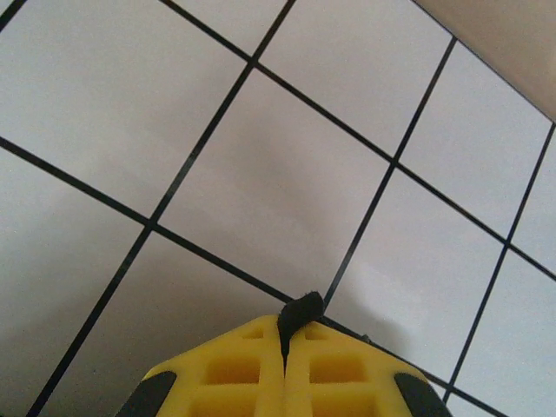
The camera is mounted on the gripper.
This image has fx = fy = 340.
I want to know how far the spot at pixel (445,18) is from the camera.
Roughly 22.1 cm
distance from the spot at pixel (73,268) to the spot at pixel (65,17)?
Roughly 11.6 cm
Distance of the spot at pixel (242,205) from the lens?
Roughly 17.7 cm
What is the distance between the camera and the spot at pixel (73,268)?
Roughly 15.3 cm
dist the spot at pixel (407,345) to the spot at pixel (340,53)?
Roughly 17.4 cm
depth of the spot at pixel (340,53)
Roughly 19.8 cm
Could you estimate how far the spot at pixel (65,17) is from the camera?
Roughly 15.8 cm
